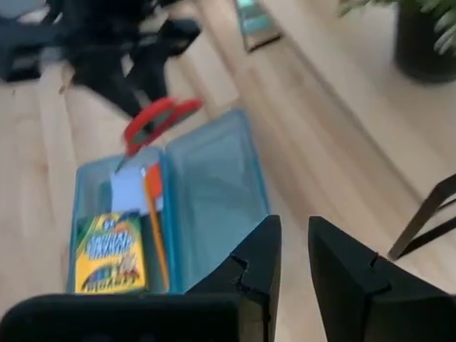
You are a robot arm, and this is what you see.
Q1. Could you check whether the yellow-green crayon box at x=109, y=251 is right or left of the gripper in this image?
A1. left

Q2. If the orange pencil at x=156, y=230 stays put, must the gripper move to the right to align with it?
A2. no

Q3. I need the gripper to get closer to the orange pencil at x=156, y=230. In the image, should it go down or up?
A3. down

